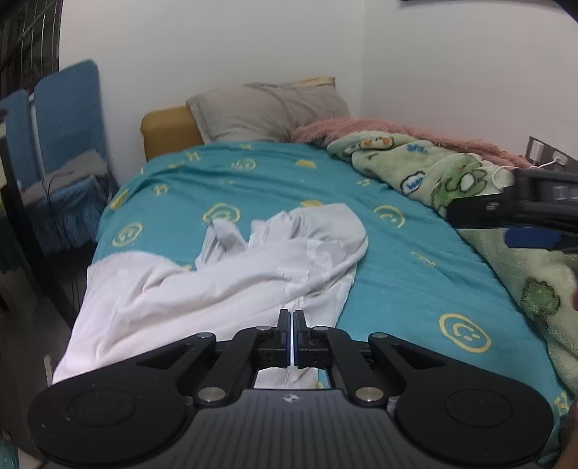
Q: Which is farther from the spot the photo was taken from, pixel (104, 157) or pixel (245, 243)?
A: pixel (104, 157)
Q: How far is pixel (349, 286) from where the picture was taken?
A: 36.3cm
Q: What depth does the camera see pixel (246, 180) at?
A: 68.0cm
